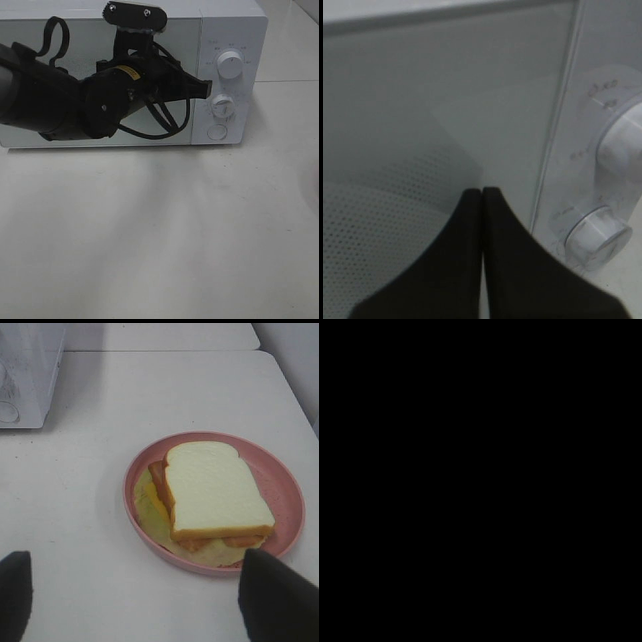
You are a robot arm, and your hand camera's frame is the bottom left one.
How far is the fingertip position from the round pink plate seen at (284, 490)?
37.5 centimeters

